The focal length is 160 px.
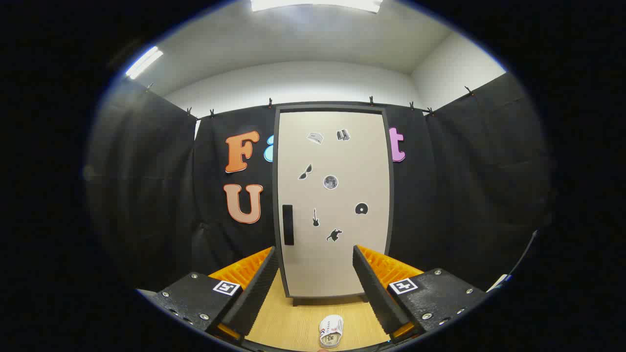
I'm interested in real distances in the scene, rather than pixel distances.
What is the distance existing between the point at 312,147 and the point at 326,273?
480 millimetres

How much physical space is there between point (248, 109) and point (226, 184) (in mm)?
666

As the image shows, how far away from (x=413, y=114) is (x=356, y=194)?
1.090 m

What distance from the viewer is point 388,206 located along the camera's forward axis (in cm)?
46.6

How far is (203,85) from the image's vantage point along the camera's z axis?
109.1 centimetres

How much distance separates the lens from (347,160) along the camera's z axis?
0.472m

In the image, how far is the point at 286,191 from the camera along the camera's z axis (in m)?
0.469

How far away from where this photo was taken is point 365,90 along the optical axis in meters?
1.210

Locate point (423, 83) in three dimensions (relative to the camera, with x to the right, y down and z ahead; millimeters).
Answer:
(1280, -1363, 1229)

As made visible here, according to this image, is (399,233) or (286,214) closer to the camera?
(286,214)

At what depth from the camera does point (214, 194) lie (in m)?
0.984

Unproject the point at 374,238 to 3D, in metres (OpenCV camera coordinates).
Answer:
(0.186, 0.206, 0.463)

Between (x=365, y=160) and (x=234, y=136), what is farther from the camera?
(x=234, y=136)

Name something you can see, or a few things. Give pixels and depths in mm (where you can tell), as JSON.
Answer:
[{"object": "sticker-dotted shoe cabinet", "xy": [335, 196], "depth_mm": 468}, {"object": "wooden floor", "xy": [288, 322]}]

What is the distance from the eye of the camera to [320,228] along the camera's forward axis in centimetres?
46.6

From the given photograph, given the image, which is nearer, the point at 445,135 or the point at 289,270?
the point at 289,270

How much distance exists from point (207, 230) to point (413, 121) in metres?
1.833

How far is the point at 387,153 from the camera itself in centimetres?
47.2
